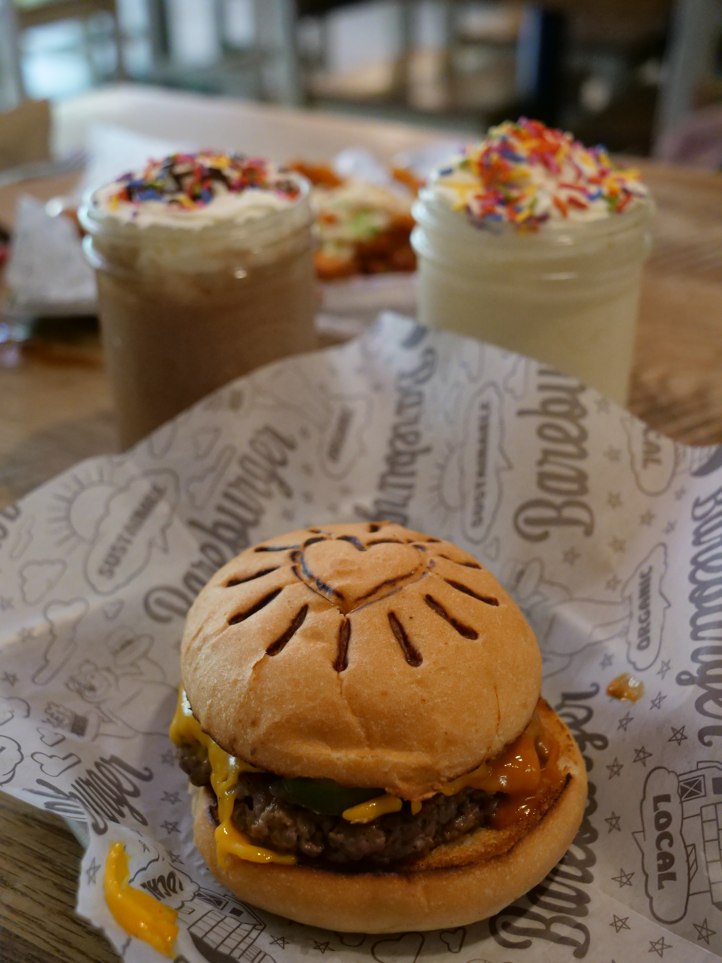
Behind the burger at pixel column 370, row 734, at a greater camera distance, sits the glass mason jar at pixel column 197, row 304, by 153 millimeters.
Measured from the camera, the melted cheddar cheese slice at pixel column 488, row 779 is 403 millimeters away.
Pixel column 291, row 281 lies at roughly 568 millimeters from the camera.
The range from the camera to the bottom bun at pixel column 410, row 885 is 386 millimeters.
